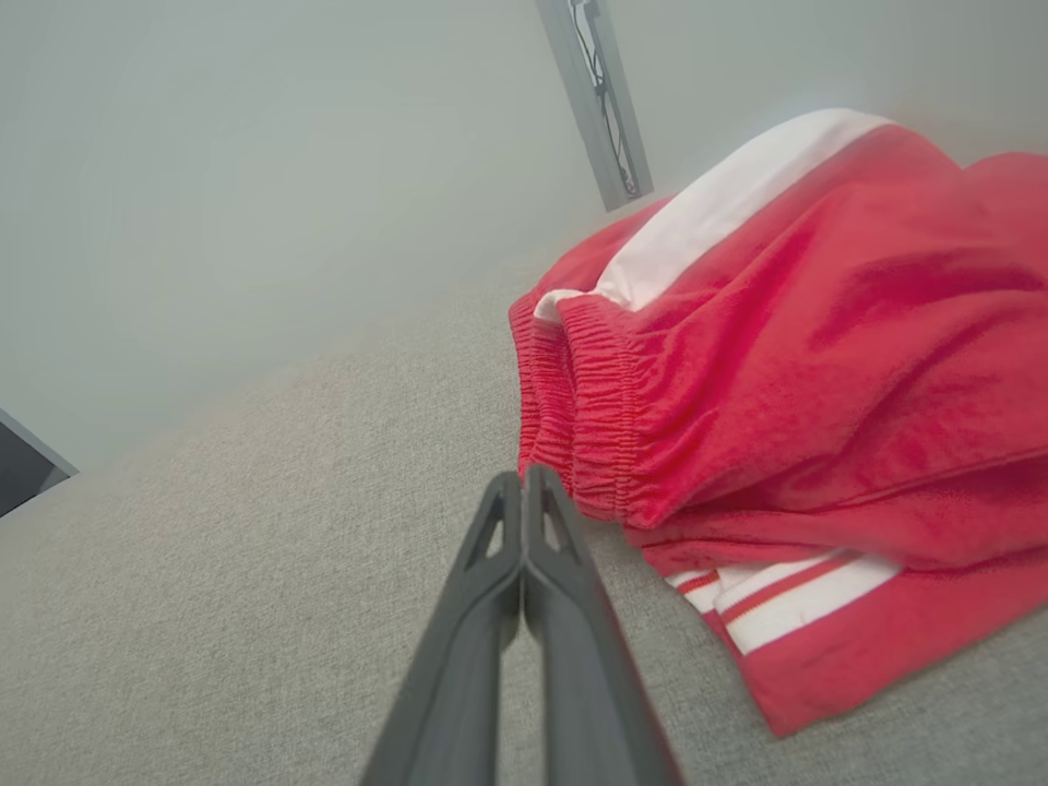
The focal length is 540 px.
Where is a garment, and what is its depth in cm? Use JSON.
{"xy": [855, 371], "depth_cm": 14.1}
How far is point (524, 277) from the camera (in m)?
0.389
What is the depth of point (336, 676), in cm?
19.0
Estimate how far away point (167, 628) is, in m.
0.249
